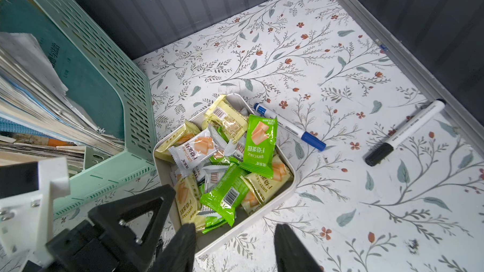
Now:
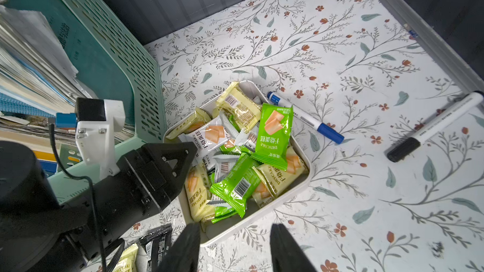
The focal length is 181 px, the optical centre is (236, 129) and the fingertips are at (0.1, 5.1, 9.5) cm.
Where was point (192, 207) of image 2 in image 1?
[182, 219]
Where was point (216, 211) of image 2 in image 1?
[206, 222]
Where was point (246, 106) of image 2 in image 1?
[233, 117]
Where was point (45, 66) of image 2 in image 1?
[35, 85]
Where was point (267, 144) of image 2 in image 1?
[254, 154]
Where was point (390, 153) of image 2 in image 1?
[367, 158]
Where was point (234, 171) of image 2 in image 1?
[223, 181]
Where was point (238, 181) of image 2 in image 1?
[226, 190]
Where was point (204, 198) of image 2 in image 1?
[195, 209]
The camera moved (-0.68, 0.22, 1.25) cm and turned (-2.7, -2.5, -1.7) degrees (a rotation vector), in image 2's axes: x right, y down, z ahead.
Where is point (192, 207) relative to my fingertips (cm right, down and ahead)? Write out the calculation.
In image 1: (182, 219)
Lens distortion: small
Corrected for the turn = (182, 219) rotated by (2.7, 2.5, 1.7) degrees = (189, 206)
Disparity in x = 189 − 192 = -3 px, too small to triangulate
Depth by eye ≈ 27.5 cm
Right of the camera ≈ -6.8 cm
Down from the camera ≈ 11.1 cm
Offset = (right, down, depth) − fingertips = (-6.8, 11.1, 27.5) − (0.1, 5.1, 9.5) = (-6.9, 6.0, 18.0) cm
Would closing now pinch that exact spot? no
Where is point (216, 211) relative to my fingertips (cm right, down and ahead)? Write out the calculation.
In image 1: (206, 222)
Lens distortion: small
Corrected for the turn = (206, 222) rotated by (2.7, 2.5, 1.7) degrees = (212, 210)
Disparity in x = 212 − 216 = -4 px, too small to triangulate
Depth by eye ≈ 26.2 cm
Right of the camera ≈ -3.0 cm
Down from the camera ≈ 11.1 cm
Offset = (right, down, depth) − fingertips = (-3.0, 11.1, 26.2) − (0.1, 5.1, 9.5) = (-3.1, 6.0, 16.7) cm
Would closing now pinch that exact spot? no
